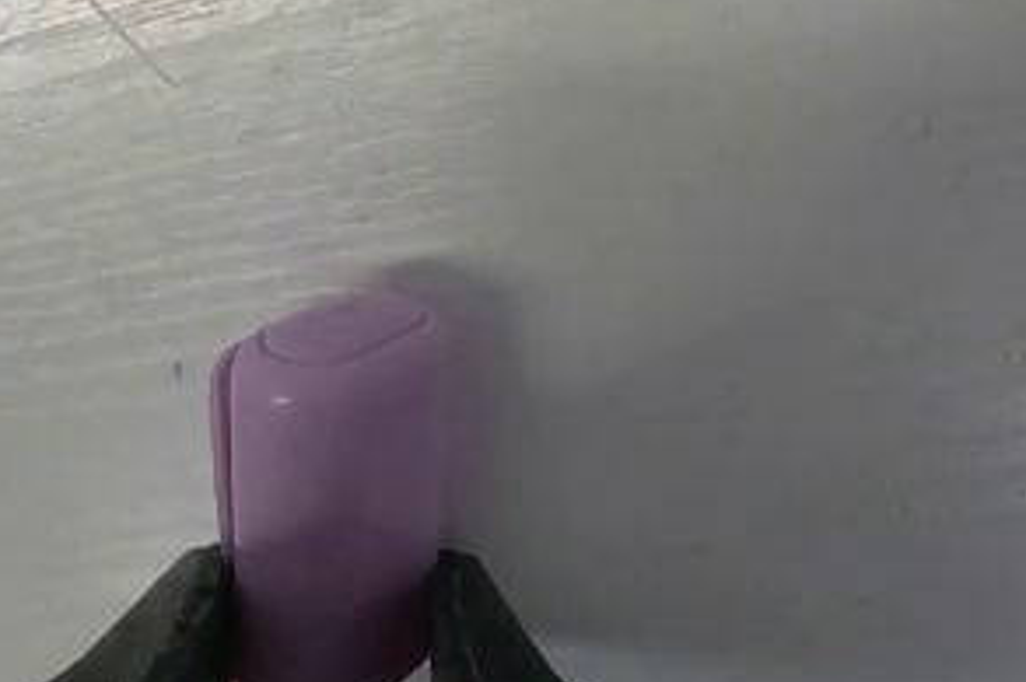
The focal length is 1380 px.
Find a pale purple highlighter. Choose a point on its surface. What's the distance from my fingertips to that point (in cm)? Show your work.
Where the fingertips would meet: pixel (329, 590), depth: about 14.9 cm
Pale purple highlighter: pixel (334, 396), depth: about 12.6 cm
Ahead = object depth - fingertip depth = 12.6 - 14.9 = -2.3 cm
Right of the fingertips: about 0.1 cm
Down from the fingertips: about -2.1 cm
Distance = sqrt(ahead^2 + right^2 + down^2) = sqrt((-2.3)^2 + 0.1^2 + (-2.1)^2) = 3.1 cm
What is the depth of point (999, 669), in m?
0.139
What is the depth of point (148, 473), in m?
0.154
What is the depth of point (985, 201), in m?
0.123
